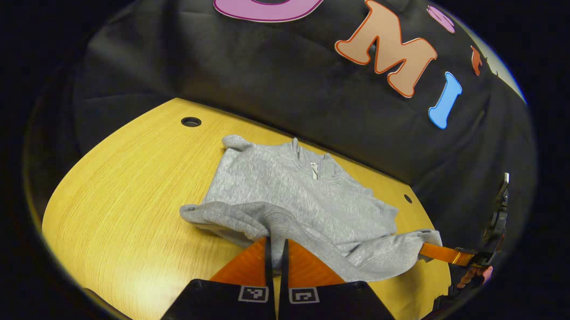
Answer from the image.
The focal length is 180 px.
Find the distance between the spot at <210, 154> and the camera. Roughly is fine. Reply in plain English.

From where the picture was taken, the spot at <210, 154> is about 13 inches away.

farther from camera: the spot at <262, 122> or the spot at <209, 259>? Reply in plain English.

Of the spot at <262, 122> and the spot at <209, 259>, the one with the larger depth is the spot at <262, 122>.

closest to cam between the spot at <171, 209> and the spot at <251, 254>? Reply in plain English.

Weighing the spot at <171, 209> against the spot at <251, 254> for camera distance, the nearer is the spot at <251, 254>.

